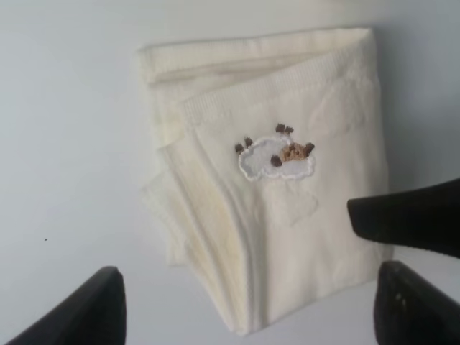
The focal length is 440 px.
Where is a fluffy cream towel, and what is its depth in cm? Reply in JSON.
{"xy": [267, 121], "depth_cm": 24.3}
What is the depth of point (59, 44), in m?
0.242
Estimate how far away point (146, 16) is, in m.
0.239
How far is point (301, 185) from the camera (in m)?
0.252
